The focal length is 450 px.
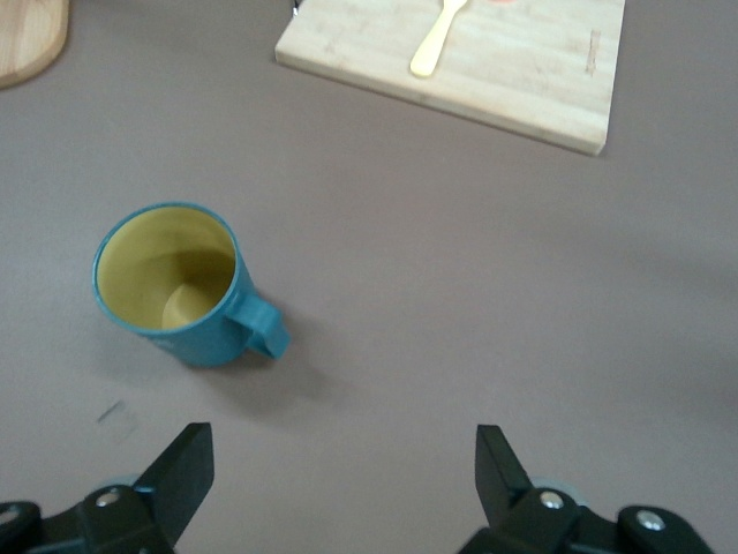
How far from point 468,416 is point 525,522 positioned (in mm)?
230

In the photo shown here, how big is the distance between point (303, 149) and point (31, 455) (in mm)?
309

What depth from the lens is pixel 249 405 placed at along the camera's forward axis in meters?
0.317

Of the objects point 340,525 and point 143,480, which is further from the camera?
point 340,525

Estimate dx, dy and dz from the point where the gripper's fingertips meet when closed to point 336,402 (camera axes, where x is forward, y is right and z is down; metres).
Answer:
(0.157, -0.016, 0.024)

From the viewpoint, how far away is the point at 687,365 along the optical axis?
1.140 ft

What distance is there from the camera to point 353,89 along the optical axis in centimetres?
43.9

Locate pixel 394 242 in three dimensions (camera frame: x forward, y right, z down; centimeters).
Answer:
(37.5, 1.9, -3.3)

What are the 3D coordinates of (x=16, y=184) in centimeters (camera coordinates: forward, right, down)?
(37.6, -30.2, -8.3)

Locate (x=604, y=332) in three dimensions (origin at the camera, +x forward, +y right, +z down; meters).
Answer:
(0.354, 0.185, 0.041)

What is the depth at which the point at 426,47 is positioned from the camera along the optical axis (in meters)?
0.437

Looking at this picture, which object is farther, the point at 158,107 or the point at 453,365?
the point at 158,107

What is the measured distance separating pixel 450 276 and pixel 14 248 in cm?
35.0

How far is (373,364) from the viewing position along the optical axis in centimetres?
33.3

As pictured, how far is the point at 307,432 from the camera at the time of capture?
0.311 m

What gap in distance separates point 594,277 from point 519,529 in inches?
12.70

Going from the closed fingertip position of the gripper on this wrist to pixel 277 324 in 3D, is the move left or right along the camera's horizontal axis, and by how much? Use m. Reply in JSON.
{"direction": "left", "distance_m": 0.047}

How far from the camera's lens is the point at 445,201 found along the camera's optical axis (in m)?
0.394

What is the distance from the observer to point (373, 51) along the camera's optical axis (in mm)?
439

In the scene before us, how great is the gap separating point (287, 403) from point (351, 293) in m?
0.096

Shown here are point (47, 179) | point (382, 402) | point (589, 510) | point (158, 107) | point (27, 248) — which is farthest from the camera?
point (158, 107)

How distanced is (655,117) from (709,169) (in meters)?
0.073

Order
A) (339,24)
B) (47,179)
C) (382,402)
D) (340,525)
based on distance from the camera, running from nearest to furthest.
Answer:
(340,525) → (382,402) → (47,179) → (339,24)

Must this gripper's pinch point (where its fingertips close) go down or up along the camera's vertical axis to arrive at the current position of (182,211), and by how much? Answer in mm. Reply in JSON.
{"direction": "up", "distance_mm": 105}

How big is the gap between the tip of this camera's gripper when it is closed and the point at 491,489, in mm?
57

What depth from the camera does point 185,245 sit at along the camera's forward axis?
1.001 ft
